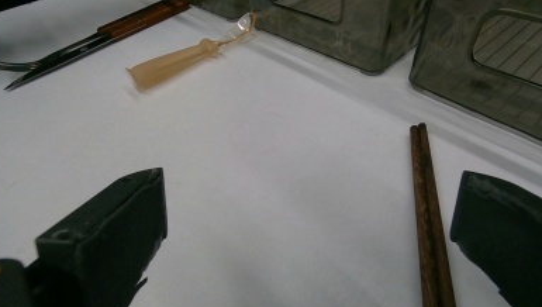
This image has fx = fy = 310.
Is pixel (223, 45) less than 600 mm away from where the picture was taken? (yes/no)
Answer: yes
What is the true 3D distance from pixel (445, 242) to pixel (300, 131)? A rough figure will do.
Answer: Estimated: 10 cm.
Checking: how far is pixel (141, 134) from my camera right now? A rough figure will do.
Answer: Maybe 22 cm.
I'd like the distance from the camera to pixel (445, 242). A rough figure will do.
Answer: Around 14 cm.
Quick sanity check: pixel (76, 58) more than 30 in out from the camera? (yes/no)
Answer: no
